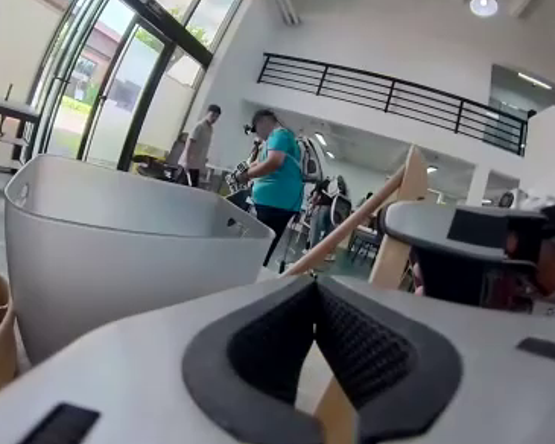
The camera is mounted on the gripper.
How far off is the container near (128,262) from whoever took this picture (feet)? It's 0.8 ft away.
please estimate depth for the spot at (136,272)
Measure in feet. Approximately 0.8 ft.
How far from the camera would you say the spot at (461,143) is (feet)? Approximately 10.9 ft.
